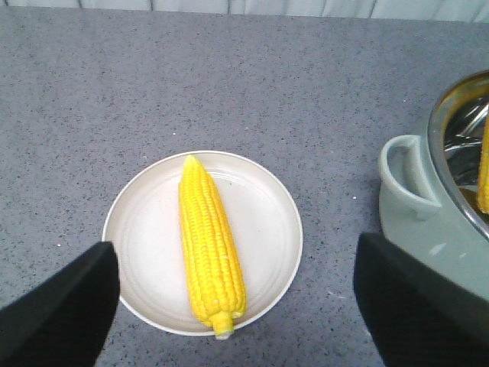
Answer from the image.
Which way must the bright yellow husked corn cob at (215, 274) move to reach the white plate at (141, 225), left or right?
Left.
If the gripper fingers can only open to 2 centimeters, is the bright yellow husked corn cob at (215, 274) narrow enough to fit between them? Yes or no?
No.
